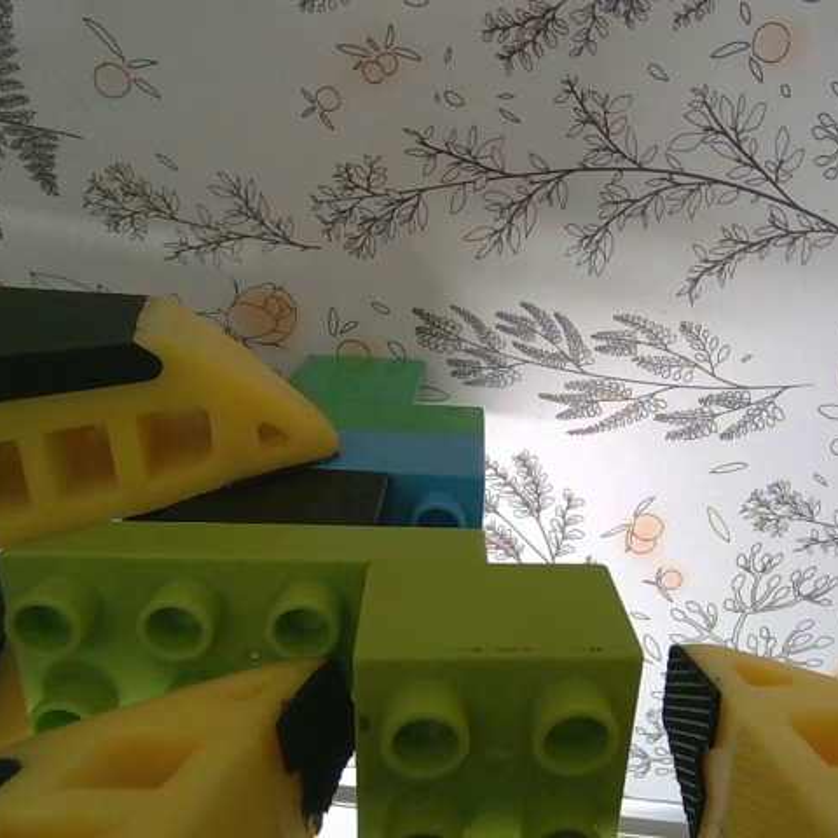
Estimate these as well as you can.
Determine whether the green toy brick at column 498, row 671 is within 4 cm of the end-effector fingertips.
Yes.
